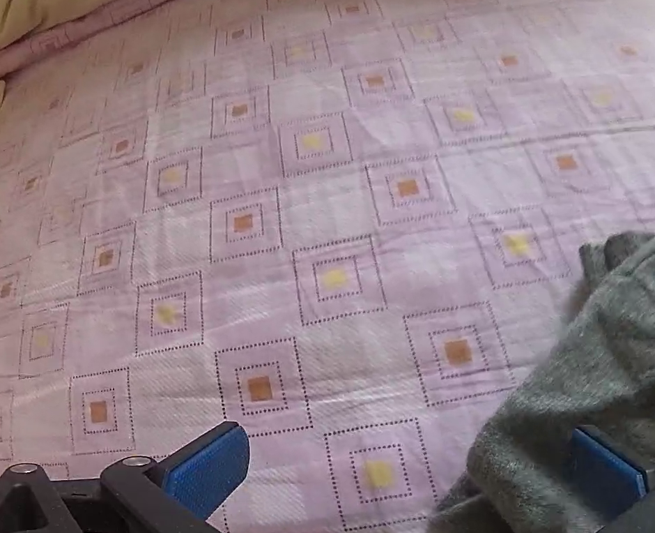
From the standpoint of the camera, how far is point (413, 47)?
0.973ft

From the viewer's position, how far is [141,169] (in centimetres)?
29.0

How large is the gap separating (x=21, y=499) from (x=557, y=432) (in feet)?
0.493

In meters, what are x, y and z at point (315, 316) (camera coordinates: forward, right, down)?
(0.218, -0.005, 0.021)

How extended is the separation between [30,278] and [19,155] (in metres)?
0.128

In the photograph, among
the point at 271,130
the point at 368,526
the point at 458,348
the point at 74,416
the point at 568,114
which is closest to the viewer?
the point at 368,526

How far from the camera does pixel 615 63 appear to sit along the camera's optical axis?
10.33 inches

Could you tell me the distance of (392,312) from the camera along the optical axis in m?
0.211

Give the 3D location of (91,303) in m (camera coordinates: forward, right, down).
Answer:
(0.250, -0.124, 0.017)

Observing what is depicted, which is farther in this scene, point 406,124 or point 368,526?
point 406,124

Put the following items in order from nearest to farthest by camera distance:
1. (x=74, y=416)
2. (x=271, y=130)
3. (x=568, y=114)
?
(x=74, y=416) → (x=568, y=114) → (x=271, y=130)

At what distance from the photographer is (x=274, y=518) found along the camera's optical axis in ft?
0.589

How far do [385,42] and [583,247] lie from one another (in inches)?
7.26

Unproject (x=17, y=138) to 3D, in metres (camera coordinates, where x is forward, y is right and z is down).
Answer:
(0.352, -0.250, -0.105)

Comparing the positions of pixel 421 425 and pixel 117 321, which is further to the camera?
pixel 117 321

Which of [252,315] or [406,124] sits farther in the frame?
[406,124]

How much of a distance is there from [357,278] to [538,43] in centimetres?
19.3

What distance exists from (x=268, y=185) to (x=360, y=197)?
0.049 metres

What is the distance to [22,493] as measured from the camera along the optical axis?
0.081 meters

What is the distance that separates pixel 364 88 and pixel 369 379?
169 millimetres

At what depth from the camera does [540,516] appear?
0.444 ft

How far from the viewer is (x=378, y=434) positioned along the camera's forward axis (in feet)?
0.613

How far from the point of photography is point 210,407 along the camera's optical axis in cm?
20.8
